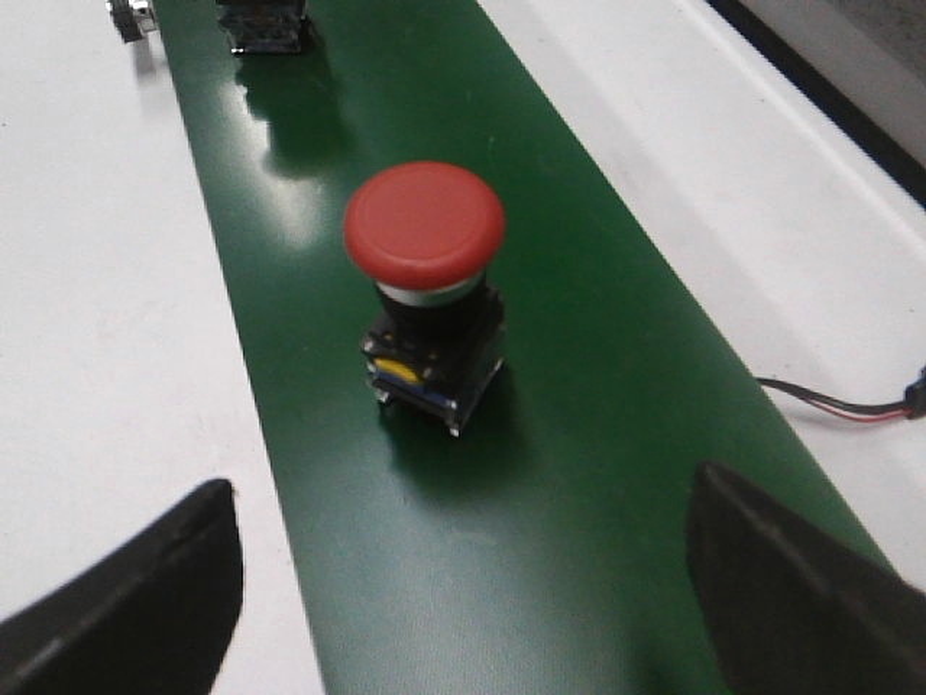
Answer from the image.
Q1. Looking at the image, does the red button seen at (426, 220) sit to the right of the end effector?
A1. Nope

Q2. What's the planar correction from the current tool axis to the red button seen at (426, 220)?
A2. 0.4 in to the left, 1.4 in up

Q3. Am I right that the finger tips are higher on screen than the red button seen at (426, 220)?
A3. Nope

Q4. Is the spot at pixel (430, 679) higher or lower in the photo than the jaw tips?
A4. Lower

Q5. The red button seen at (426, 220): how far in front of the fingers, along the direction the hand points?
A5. 2.7 in

